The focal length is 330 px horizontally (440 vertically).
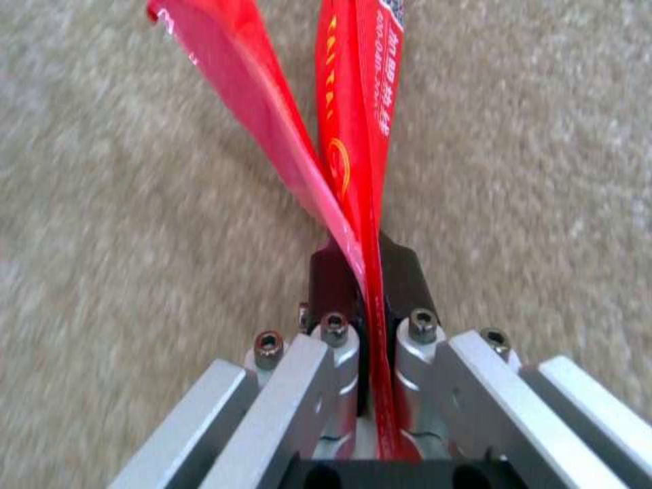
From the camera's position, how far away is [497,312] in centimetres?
12.8

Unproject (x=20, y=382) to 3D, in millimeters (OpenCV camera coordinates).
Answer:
(-133, 44, 141)

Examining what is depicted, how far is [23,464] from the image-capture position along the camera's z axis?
5.30 inches

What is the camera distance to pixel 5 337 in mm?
146

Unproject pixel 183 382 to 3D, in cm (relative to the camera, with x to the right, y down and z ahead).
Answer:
(-5.8, 4.1, 13.2)

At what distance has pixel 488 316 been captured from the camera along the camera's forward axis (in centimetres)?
12.8

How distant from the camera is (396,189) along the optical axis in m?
0.142

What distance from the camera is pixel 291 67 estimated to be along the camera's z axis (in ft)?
0.522

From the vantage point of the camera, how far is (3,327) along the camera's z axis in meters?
0.147

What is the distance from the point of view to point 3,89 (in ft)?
0.581

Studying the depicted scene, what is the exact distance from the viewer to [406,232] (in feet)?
0.458
